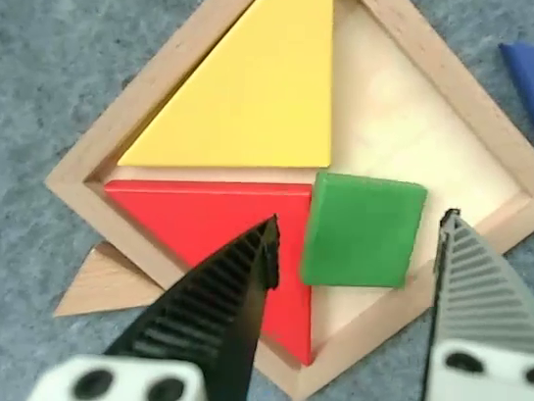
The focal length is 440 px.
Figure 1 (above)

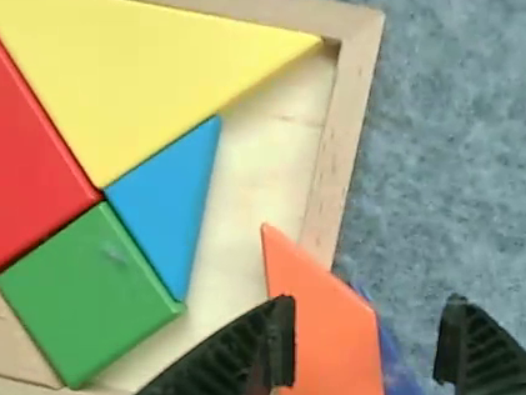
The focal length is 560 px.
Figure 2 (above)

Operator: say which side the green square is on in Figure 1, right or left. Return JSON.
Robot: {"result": "right"}
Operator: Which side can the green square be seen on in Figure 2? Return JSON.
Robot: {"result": "left"}
